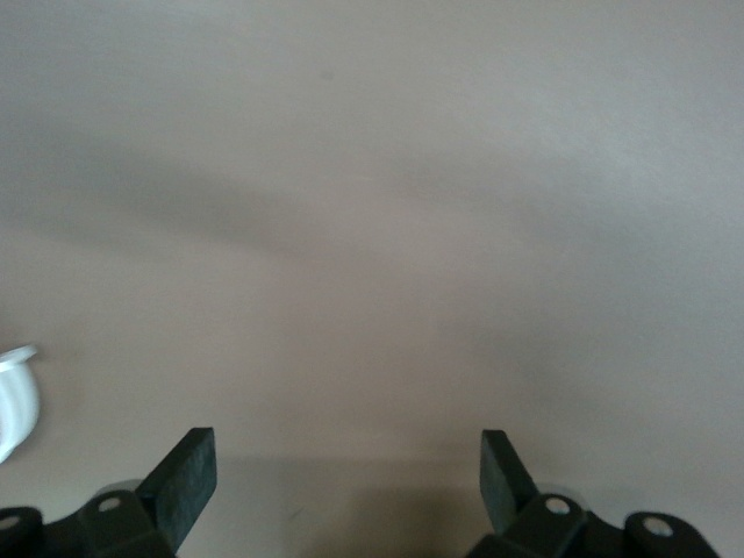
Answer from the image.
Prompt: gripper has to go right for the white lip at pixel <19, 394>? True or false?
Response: false

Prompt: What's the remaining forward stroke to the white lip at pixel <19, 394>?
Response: 18.2 cm

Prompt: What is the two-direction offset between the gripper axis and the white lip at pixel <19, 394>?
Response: left 26.9 cm / down 4.1 cm

